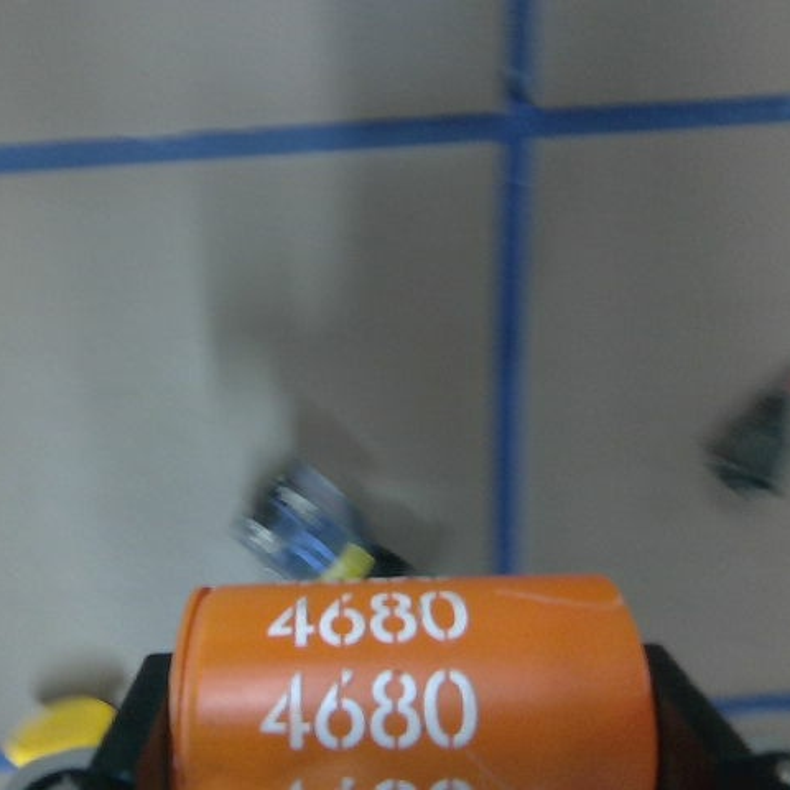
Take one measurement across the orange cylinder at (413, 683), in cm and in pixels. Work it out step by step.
Real size ≈ 8.0 cm
Edges: (171, 683), (649, 683)
Apparent size = 649 − 171 = 478 px
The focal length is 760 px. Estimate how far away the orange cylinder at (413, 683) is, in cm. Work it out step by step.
Distance = focal length × real size / apparent size = 760 × 8.0 / 478 = 12.7 cm
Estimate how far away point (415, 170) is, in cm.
31.2
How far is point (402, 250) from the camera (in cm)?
31.8
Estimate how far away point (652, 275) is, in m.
0.33
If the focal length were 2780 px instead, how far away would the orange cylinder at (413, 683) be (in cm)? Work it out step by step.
Distance = focal length × real size / apparent size = 2780 × 8.0 / 478 = 46.5 cm
